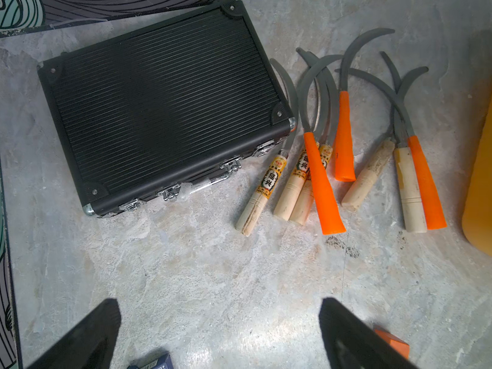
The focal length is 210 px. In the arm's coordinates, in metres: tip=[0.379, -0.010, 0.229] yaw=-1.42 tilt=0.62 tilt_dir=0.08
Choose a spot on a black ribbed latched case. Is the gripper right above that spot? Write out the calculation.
Black ribbed latched case: pixel (163, 111)
Where the gripper would land: (211, 246)
Gap right in the picture ≈ -0.064 m
Gap up in the picture ≈ 0.170 m
Picture right, in the arm's axes = (cos(yaw), sin(yaw)) = (cos(-1.42), sin(-1.42)) = (0.150, -0.989)
Picture up, in the arm's axes = (-sin(yaw), cos(yaw)) = (0.989, 0.150)
Move = gap right * picture right + gap up * picture up = -0.064 * (0.150, -0.989) + 0.170 * (0.989, 0.150) = (0.159, 0.089) m
Goal = tip + move = (0.379, -0.010) + (0.159, 0.089) = (0.538, 0.079) m
Distance to move = sqrt(0.159^2 + 0.089^2) = 0.182 m
Lined up (within 0.02 m)? 0.182 >= 0.02, so no
